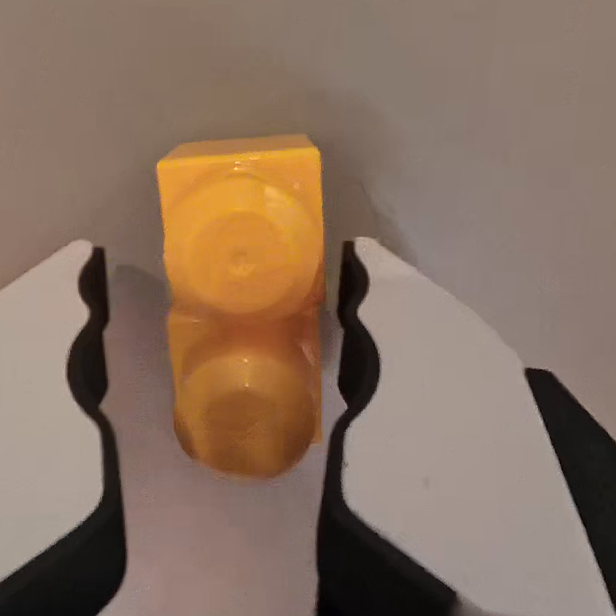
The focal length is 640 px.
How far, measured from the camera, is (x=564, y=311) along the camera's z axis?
17.7cm

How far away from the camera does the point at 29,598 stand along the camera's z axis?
0.205 feet

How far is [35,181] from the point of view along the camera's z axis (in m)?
0.156

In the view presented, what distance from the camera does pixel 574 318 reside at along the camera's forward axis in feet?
0.585

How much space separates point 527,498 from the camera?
0.252 feet

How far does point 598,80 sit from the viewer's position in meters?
0.159

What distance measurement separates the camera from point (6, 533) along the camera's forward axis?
6.6cm

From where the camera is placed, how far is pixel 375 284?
4.43 inches

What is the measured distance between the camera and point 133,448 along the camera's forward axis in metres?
0.182
